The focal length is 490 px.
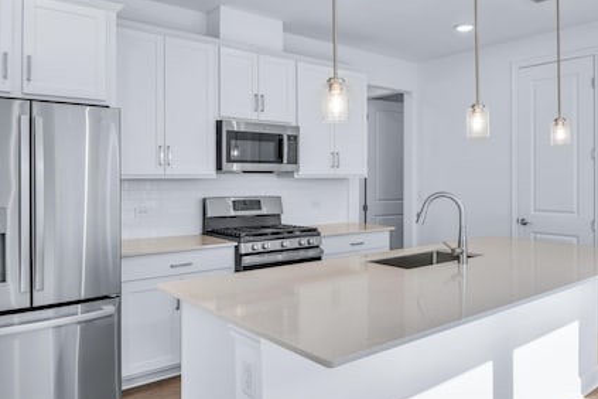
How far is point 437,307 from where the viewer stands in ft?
5.67

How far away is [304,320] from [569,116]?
380cm

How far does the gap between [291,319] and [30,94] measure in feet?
6.75

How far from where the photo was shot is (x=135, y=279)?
10.5 ft

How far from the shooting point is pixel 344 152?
4.57m

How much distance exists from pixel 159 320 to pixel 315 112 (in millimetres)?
2133

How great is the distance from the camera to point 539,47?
14.6 feet

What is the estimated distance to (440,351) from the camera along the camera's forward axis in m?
2.04

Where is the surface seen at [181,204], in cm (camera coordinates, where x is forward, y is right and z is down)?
(392, -91, 3)

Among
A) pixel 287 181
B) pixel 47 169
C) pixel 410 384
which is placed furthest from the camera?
pixel 287 181

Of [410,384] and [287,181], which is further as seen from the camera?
[287,181]

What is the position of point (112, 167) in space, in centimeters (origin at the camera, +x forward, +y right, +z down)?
(287, -106, -18)

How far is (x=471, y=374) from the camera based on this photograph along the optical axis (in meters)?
2.20

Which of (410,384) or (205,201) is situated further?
(205,201)

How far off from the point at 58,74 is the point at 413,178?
389 centimetres

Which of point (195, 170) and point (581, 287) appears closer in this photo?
point (581, 287)

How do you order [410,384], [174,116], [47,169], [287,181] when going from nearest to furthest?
1. [410,384]
2. [47,169]
3. [174,116]
4. [287,181]

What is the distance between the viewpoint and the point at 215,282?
7.18 feet

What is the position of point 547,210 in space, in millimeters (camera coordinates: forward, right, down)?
(4498, 2327, 98)

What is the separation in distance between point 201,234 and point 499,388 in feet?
8.12

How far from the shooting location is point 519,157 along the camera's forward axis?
4706 mm

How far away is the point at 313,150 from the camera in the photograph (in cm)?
435

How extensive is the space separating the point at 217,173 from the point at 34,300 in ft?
5.10
